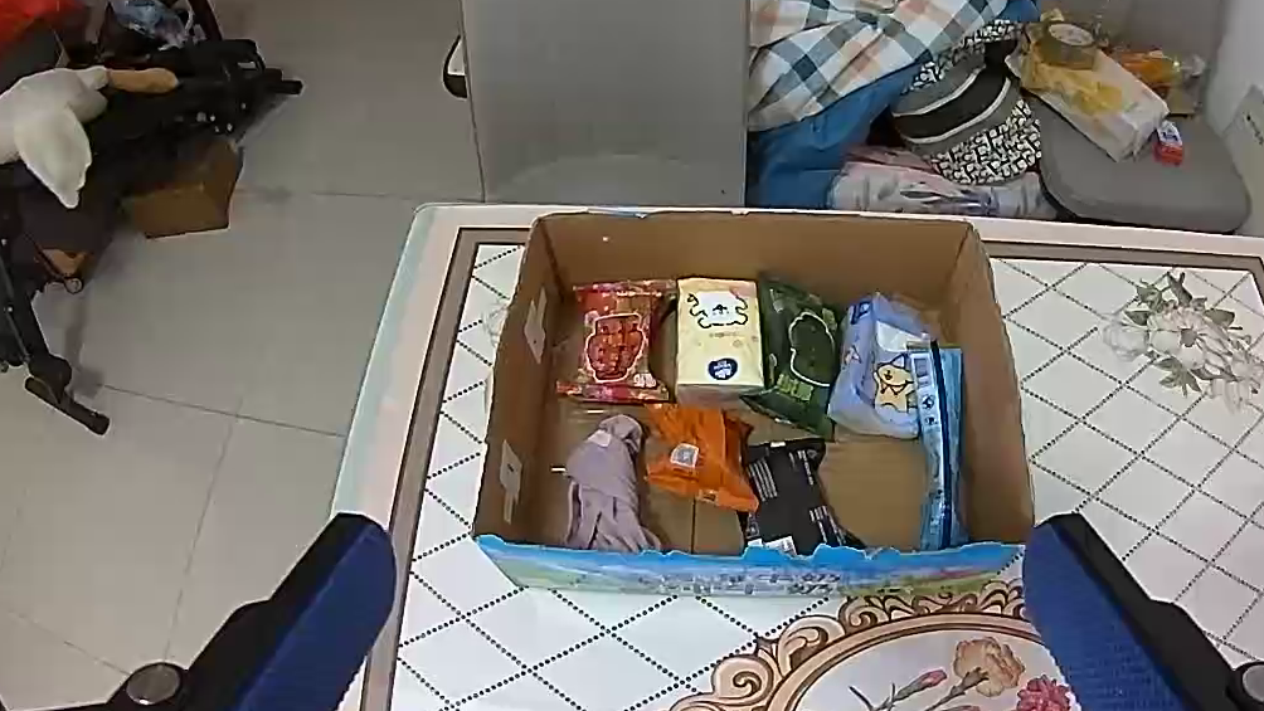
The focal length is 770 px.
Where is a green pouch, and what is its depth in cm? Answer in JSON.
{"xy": [801, 351], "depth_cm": 55.2}
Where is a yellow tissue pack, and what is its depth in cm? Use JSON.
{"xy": [719, 332], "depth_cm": 56.7}
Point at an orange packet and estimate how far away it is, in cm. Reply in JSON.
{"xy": [694, 452], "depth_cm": 50.3}
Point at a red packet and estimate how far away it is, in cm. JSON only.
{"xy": [618, 339], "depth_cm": 58.1}
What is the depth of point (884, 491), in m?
0.54
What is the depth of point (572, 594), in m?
0.51
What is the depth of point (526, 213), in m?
0.70
